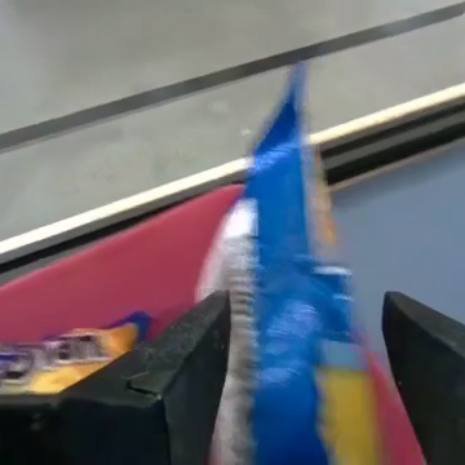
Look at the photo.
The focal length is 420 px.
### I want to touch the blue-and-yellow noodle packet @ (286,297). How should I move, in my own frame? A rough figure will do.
It's 1 centimeter to the left, 1 centimeter up and 1 centimeter back.

